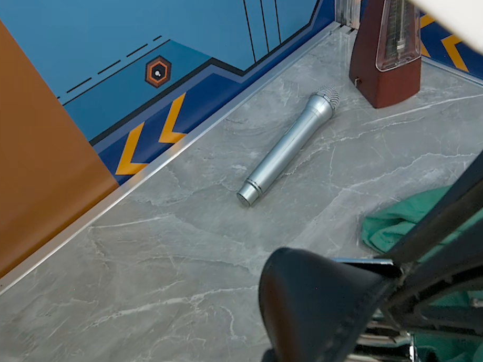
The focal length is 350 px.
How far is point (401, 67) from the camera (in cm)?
57.1
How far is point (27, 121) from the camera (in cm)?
43.3
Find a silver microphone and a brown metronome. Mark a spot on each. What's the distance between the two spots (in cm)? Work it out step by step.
Silver microphone: at (322, 103), depth: about 56.8 cm
Brown metronome: at (386, 61), depth: about 56.7 cm
Gap in the image plane: about 11.9 cm
Depth gap = 56.8 - 56.7 = 0.1 cm
Distance = sqrt(gap in the image plane^2 + depth gap^2) = sqrt(11.9^2 + 0.1^2) = 11.9 cm
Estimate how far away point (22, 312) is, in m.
0.441
